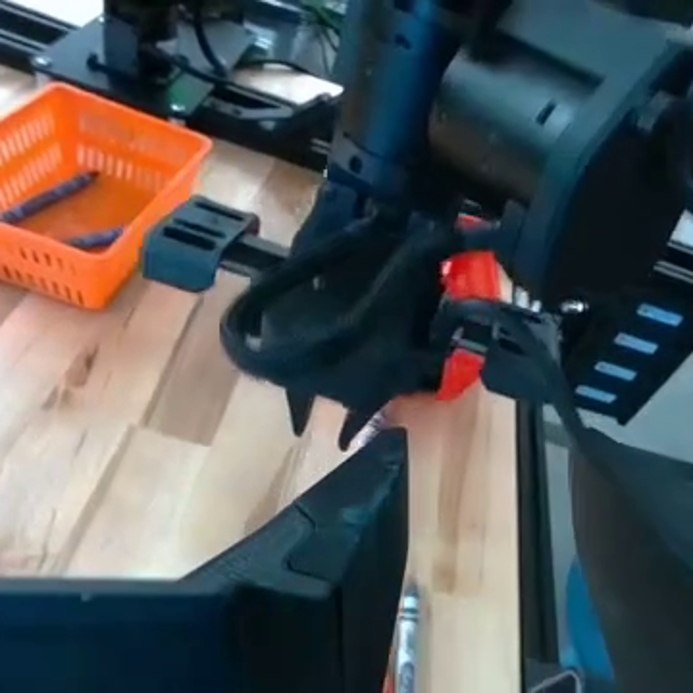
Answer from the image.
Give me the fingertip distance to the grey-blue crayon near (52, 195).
42.5 cm
